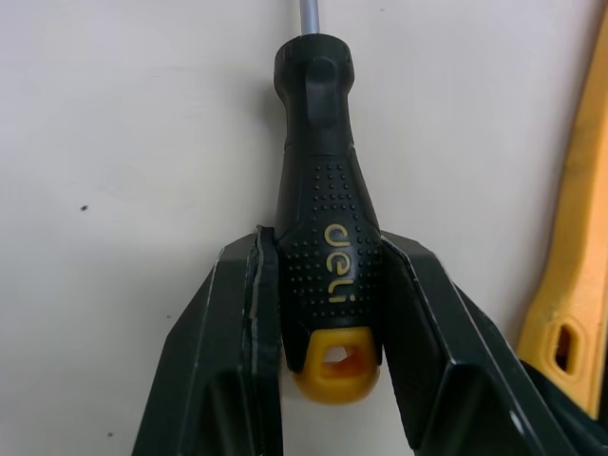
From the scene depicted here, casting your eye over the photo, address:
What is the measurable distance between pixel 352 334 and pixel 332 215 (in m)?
0.026

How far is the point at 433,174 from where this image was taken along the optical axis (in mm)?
110

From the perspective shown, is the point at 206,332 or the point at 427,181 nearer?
the point at 206,332

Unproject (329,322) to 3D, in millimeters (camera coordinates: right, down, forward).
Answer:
(5, 20, 77)

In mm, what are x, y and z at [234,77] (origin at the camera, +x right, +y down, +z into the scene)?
(-21, -46, 112)

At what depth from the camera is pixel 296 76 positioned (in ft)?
0.319

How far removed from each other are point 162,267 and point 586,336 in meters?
0.114

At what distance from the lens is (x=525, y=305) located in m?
0.106

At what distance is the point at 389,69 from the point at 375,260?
0.065 meters

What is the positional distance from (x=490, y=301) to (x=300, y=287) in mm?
60

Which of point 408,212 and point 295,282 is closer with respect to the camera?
point 295,282

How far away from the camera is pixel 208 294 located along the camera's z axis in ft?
0.216

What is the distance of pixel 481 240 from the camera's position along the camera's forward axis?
108mm

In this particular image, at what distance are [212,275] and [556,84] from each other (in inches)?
4.74

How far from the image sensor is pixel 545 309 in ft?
0.330

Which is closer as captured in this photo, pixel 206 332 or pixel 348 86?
pixel 206 332

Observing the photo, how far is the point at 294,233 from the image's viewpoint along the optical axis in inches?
3.25

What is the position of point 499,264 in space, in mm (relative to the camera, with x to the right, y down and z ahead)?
(57, 10, 107)

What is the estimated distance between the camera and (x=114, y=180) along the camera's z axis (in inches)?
4.27

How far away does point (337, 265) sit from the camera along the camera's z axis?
7.9 cm

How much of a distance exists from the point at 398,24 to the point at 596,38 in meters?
0.065
